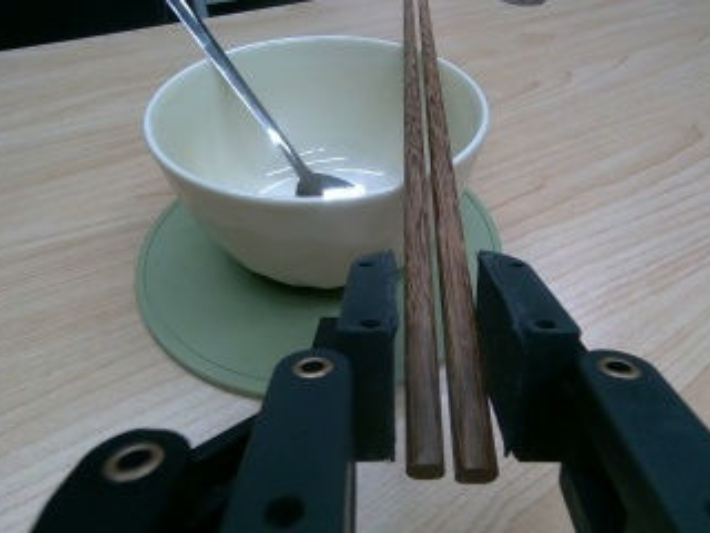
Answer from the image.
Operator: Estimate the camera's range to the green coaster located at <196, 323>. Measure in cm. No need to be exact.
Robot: Depth: 19 centimeters.
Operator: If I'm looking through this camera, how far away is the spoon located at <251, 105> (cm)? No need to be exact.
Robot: Around 20 centimeters.
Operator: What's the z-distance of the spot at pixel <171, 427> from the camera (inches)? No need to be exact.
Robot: About 6 inches.
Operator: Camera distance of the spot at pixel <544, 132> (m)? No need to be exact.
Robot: Its depth is about 0.29 meters.
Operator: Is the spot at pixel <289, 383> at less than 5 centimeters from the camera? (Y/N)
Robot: N
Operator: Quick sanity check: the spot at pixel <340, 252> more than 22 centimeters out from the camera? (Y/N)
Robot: N
